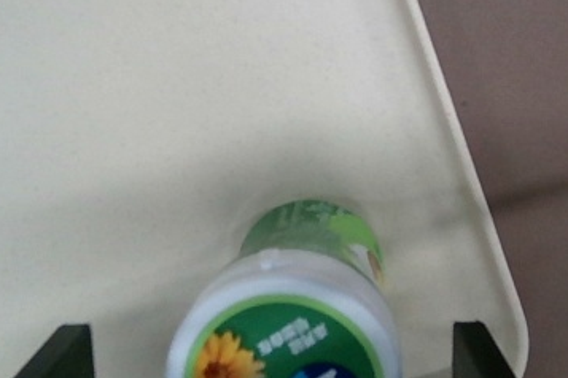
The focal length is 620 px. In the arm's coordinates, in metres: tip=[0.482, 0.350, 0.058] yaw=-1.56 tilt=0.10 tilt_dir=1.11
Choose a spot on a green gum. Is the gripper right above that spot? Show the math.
Green gum: at (287, 362)
Spot straight below the gripper: (278, 328)
Offset right in the image: about 0.004 m
Offset up in the image: about -0.002 m
Image right, in the arm's axes = (cos(yaw), sin(yaw)) = (cos(-1.56), sin(-1.56)) = (0.011, -1.000)
Image up, in the arm's axes = (-sin(yaw), cos(yaw)) = (1.000, 0.011)
Move = offset right * image right + offset up * image up = 0.004 * (0.011, -1.000) + (-0.002) * (1.000, 0.011) = (-0.002, -0.004) m
New position = tip + move = (0.482, 0.350) + (-0.002, -0.004) = (0.480, 0.346) m
Distance to move = sqrt((-0.002)^2 + (-0.004)^2) = 0.004 m
Lined up (within 0.02 m)? 0.004 < 0.02, so yes
